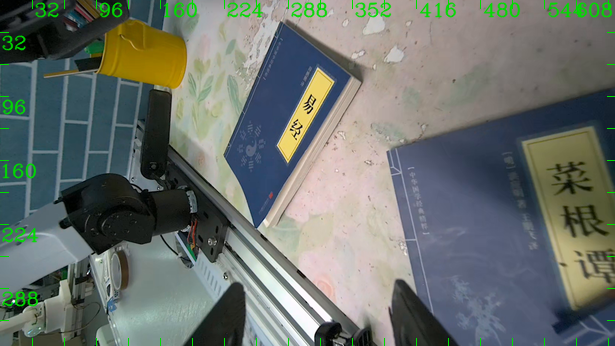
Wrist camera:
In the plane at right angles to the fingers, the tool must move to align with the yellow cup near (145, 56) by 10.4 in to the left and 1.3 in up.
